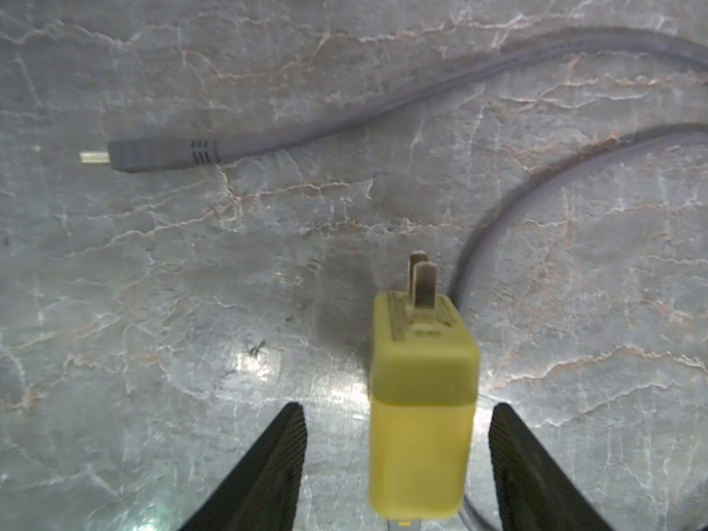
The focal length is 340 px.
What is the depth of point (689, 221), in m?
0.13
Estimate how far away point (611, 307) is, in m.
0.13
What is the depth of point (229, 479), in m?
0.07
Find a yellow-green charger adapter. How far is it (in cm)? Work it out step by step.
Location: (423, 386)
Endpoints: (370, 391), (477, 396)
Size in the image = √((477 − 370)² + (396 − 391)²) = 107 px
Actual size ≈ 2.7 cm
Depth = focal length × actual size ÷ size in the image = 340 × 2.7 ÷ 107 = 8.6 cm
